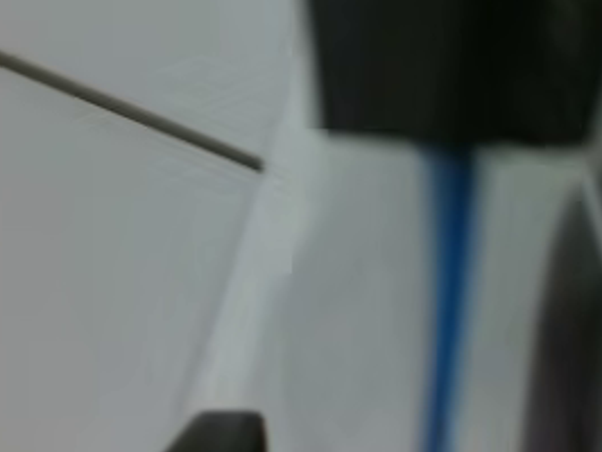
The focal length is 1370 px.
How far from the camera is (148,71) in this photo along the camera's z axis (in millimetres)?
515

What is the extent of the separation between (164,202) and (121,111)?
0.04 m

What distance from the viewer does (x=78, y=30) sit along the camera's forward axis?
510 millimetres

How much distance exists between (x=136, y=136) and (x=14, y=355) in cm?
8.8

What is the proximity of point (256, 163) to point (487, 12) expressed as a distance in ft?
1.20

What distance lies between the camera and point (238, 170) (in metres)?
0.51

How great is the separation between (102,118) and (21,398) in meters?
0.10

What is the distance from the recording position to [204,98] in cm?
51.5

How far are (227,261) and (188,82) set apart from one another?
68 millimetres

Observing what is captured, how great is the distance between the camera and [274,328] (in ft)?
1.60

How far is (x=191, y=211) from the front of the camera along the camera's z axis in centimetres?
51.4

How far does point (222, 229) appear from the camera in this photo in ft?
1.70

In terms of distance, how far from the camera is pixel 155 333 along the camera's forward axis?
50.9 cm

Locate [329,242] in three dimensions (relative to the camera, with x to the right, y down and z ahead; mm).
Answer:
(10, 6, 486)

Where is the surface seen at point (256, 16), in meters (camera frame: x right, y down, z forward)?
(-0.017, -0.080, 0.528)

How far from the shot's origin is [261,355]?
0.49 meters

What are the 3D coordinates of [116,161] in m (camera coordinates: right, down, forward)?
(-0.067, -0.024, 0.510)
